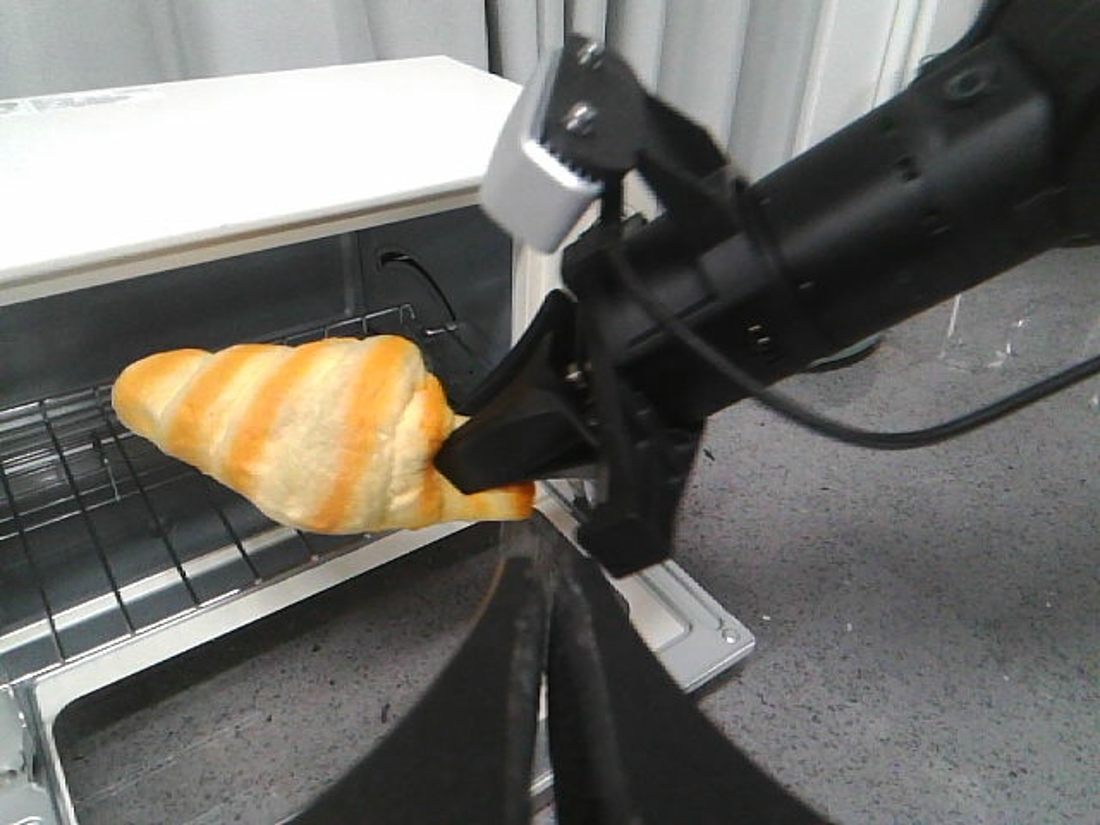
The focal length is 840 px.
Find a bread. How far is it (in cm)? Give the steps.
Location: (327, 430)
Endpoints: (315, 343), (327, 532)
Span in the image = sqrt((327 - 315)^2 + (532 - 343)^2) = 189 px
Real span: about 6.5 cm
Distance from the camera = focal length * real span / span in the image = 840 * 6.5 / 189 = 28.9 cm
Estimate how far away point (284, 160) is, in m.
0.351
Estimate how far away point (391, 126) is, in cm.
39.5
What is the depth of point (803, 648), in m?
0.399
